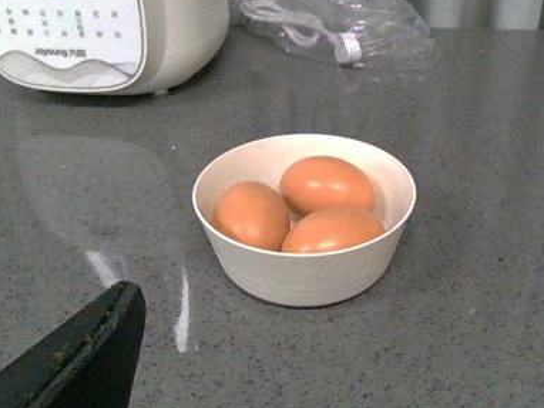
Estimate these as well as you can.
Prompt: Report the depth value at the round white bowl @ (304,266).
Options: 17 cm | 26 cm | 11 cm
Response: 26 cm

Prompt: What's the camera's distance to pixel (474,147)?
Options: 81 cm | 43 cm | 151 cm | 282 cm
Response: 43 cm

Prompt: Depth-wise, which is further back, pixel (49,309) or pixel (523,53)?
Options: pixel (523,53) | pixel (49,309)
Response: pixel (523,53)

